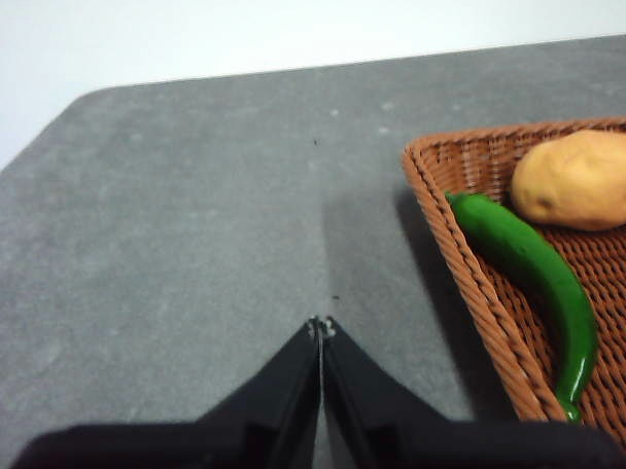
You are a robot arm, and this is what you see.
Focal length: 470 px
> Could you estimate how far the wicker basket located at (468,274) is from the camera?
0.218 m.
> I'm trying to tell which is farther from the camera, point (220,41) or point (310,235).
Point (220,41).
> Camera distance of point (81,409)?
0.253 m.
